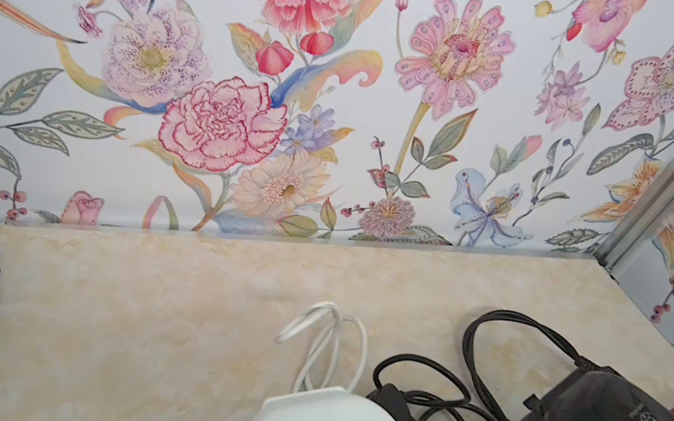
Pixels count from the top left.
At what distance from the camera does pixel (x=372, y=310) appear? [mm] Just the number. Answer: 655
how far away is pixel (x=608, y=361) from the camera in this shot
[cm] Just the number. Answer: 74.5
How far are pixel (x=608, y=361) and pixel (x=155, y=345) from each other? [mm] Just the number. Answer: 619
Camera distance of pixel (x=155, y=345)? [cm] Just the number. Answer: 49.9
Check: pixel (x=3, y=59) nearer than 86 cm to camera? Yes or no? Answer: yes
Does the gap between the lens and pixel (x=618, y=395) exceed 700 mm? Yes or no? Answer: no
